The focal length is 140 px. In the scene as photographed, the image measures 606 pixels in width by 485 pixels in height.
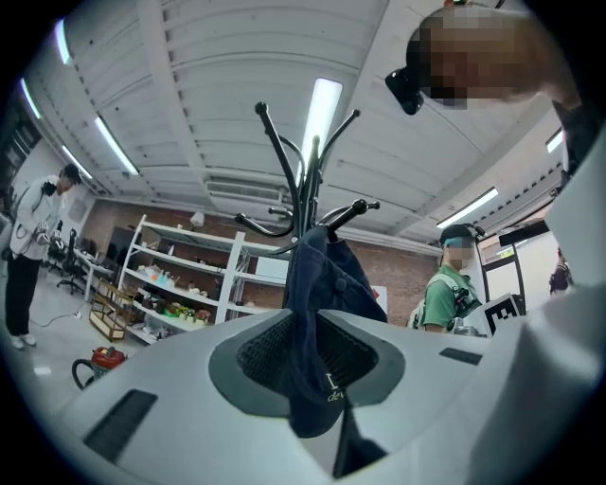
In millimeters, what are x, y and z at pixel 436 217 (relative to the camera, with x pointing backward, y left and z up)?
(-2330, -2670, 458)

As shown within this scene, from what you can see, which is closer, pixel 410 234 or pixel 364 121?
pixel 364 121

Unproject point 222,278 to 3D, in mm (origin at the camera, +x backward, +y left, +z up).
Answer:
(-1756, 1137, -535)

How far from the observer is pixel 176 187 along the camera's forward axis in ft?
7.788

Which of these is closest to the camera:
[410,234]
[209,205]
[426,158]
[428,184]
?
[426,158]

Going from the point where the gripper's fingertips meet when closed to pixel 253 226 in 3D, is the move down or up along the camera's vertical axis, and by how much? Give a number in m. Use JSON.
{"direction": "up", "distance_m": 0.080}

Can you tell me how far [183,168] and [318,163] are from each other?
8.024 ft

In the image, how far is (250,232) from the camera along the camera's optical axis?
8.533 feet

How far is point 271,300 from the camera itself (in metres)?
2.205

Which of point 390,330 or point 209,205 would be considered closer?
point 390,330

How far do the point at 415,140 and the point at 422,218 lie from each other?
1461mm

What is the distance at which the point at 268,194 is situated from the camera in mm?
2103

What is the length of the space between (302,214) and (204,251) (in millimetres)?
2682

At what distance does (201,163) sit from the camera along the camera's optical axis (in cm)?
177.6

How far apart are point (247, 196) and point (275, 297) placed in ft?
5.532

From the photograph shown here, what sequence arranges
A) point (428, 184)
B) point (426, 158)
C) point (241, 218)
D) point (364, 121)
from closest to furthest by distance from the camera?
point (241, 218)
point (364, 121)
point (426, 158)
point (428, 184)

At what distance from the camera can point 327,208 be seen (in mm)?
2699

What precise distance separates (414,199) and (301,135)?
2.050m

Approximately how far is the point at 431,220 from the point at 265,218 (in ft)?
11.162

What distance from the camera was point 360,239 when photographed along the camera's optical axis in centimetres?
283.6

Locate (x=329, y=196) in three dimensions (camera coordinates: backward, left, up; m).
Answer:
(-2.357, -0.411, 0.733)

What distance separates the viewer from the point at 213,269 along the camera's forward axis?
1.650 m

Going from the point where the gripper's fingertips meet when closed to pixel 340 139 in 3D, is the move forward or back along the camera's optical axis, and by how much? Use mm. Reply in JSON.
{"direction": "forward", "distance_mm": 1139}

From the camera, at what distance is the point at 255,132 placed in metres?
1.408

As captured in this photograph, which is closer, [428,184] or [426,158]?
[426,158]

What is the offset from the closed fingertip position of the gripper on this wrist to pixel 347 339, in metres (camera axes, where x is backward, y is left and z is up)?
(0.031, -0.018, -0.011)

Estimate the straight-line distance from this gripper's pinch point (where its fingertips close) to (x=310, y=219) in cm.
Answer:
20.0
